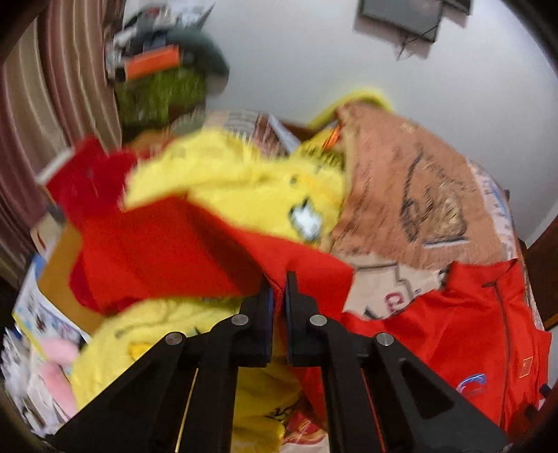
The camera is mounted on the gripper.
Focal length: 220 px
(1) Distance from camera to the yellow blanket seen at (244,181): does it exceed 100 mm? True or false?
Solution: True.
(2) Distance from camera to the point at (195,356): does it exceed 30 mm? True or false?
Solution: True.
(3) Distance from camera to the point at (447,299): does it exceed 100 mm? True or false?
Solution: True.
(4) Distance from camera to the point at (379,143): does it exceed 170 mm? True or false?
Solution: True.
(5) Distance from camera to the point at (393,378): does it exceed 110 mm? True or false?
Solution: False.
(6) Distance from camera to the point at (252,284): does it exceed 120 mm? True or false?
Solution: True.
